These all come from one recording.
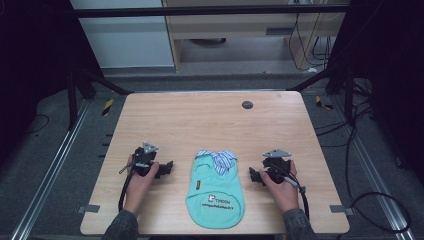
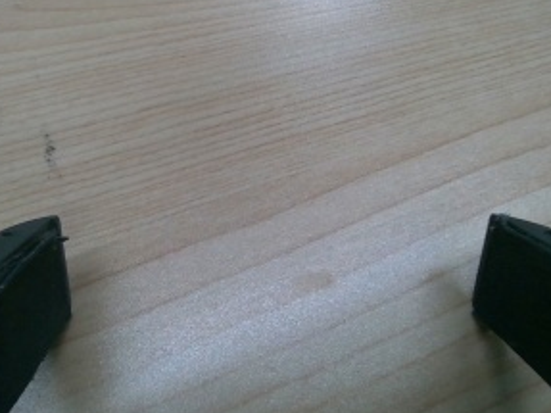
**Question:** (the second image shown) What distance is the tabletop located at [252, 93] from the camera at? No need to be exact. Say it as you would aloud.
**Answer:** one hundred twenty-five millimetres

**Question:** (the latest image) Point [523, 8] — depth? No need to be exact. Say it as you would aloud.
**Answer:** one hundred fifty millimetres

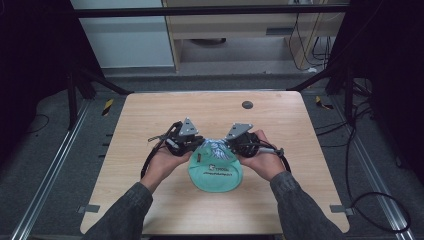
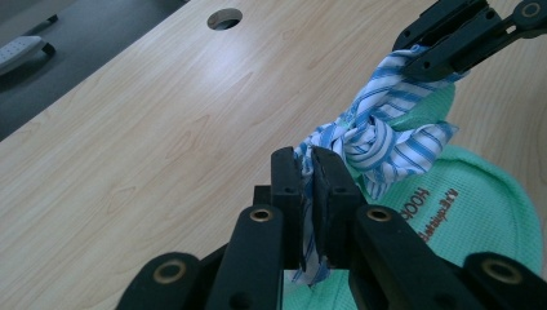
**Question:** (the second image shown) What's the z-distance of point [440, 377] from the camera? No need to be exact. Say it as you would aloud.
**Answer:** ninety-five millimetres

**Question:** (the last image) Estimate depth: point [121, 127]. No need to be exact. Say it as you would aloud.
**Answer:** three hundred millimetres

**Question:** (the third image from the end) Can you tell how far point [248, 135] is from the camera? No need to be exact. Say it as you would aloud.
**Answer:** one hundred eighteen millimetres

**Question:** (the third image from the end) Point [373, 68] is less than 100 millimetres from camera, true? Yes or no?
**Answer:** no

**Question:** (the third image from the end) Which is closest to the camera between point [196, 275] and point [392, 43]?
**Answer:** point [196, 275]

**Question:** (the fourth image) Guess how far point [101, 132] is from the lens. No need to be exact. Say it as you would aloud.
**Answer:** three hundred one millimetres

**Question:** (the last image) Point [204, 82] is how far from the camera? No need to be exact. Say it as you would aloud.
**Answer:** three hundred seventeen millimetres

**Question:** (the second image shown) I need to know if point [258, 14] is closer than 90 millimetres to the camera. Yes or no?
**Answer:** no

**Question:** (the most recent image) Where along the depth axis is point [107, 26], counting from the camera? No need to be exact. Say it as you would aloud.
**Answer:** one thousand four hundred twenty-three millimetres

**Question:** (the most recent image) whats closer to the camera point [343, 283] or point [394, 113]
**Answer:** point [394, 113]

